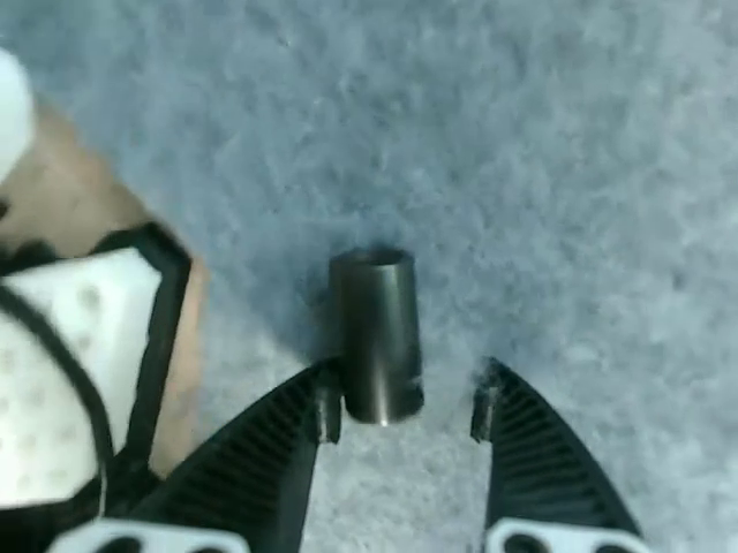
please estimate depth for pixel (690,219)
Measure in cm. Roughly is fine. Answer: 11 centimetres
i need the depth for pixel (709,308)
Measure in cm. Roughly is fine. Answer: 11 centimetres
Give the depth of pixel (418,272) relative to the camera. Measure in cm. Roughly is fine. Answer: 12 centimetres
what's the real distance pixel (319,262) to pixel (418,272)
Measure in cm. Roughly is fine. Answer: 2 centimetres
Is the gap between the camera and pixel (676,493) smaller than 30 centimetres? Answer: yes
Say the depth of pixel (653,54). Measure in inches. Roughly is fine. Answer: 4 inches
